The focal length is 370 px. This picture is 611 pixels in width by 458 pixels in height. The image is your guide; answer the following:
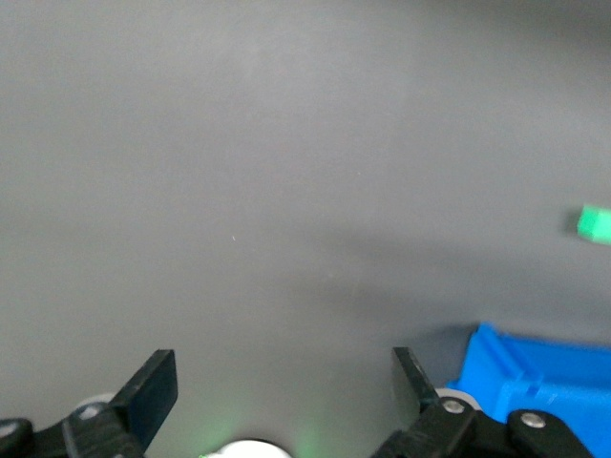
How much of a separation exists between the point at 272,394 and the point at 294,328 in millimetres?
135

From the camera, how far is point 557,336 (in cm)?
57.5

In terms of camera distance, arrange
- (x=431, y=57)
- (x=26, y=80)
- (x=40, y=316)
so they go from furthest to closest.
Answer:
(x=40, y=316) → (x=26, y=80) → (x=431, y=57)

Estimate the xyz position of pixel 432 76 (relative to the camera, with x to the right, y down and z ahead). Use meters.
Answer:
(0.165, -0.207, 0.487)

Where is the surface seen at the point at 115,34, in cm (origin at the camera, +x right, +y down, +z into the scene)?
(-26.0, -26.8, 49.5)

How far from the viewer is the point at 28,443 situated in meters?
0.098

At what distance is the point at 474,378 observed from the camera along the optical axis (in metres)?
0.545

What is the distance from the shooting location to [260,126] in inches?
20.37

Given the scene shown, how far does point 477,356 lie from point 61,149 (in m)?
0.686

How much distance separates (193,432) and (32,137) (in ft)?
1.819

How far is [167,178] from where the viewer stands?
544 mm

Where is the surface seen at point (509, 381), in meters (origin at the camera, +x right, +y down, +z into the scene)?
(0.242, 0.179, 0.443)

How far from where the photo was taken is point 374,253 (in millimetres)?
557

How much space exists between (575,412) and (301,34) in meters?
0.714

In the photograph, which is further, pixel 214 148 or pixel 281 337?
pixel 281 337

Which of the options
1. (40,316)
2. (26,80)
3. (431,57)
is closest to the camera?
(431,57)

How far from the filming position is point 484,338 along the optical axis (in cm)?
54.5

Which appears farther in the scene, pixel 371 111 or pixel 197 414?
pixel 197 414

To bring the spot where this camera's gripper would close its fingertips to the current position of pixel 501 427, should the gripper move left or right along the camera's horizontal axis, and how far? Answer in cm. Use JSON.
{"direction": "right", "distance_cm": 6.4}

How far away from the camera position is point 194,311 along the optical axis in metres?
0.600

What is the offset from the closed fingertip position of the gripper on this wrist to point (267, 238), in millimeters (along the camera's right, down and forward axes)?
(-51, -55, 396)

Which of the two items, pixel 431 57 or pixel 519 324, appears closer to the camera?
pixel 431 57

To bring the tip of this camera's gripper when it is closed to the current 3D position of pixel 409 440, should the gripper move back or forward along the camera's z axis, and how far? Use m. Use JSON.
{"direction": "back", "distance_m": 0.080}

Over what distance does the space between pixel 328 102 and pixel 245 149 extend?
0.436 ft

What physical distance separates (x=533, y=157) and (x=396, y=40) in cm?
24.7

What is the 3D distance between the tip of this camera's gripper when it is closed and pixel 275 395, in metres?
0.520

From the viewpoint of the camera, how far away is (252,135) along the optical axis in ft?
1.710
